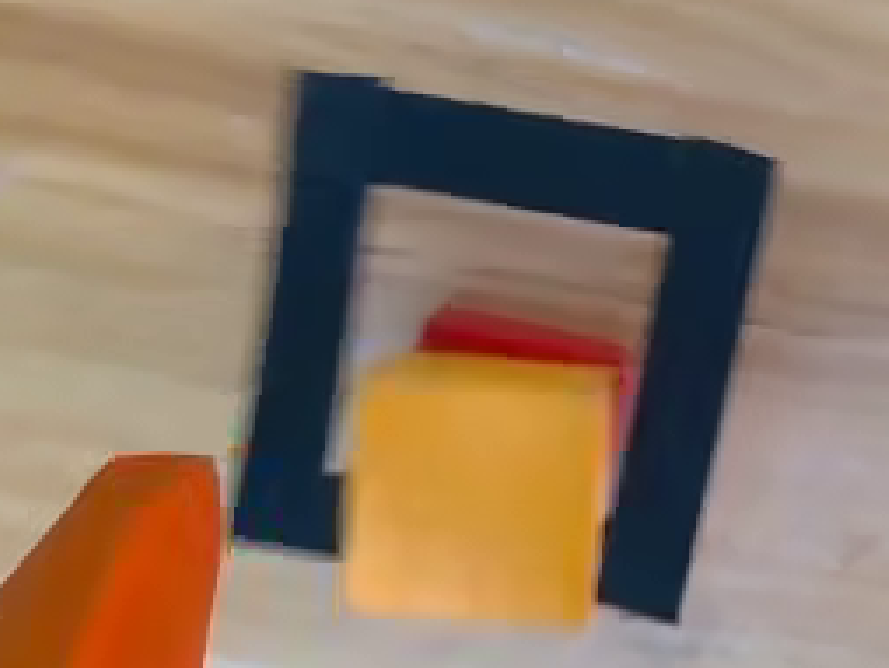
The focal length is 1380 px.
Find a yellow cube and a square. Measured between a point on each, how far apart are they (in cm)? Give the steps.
Yellow cube: pixel (481, 456), depth ≈ 21.6 cm
Square: pixel (365, 134), depth ≈ 28.8 cm
Difference in the image plane ≈ 7.2 cm
Depth difference = 28.8 - 21.6 = 7.2 cm
Total distance = √(difference in the image plane² + depth difference²) = √(7.2² + 7.2²) = 10.2 cm
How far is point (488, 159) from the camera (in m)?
0.288
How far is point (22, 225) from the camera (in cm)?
29.4
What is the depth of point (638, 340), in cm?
29.3
